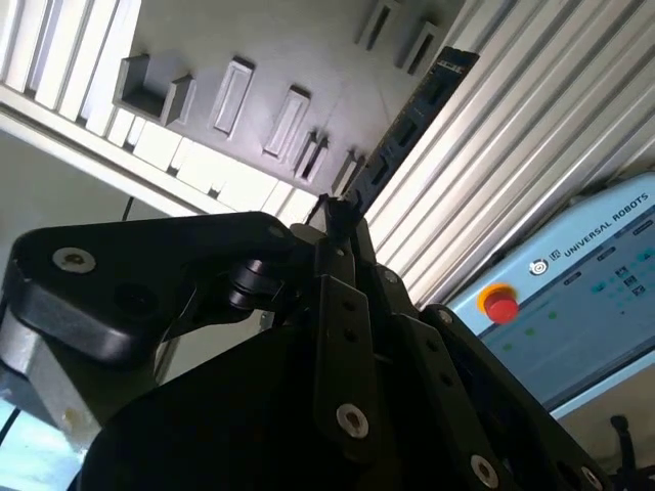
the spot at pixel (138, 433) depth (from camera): 0.05 meters
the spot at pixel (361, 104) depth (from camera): 0.32 meters
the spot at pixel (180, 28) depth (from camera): 0.29 meters
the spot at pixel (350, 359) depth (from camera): 0.08 meters
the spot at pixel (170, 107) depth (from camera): 0.28 meters
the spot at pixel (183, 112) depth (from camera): 0.32 meters
